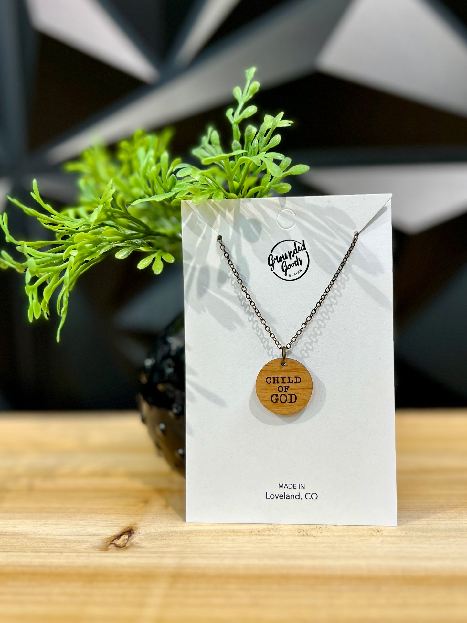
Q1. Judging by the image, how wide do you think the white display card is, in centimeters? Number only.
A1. 8.7

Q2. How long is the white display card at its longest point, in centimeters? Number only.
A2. 13.7

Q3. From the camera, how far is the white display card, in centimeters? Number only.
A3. 25.9

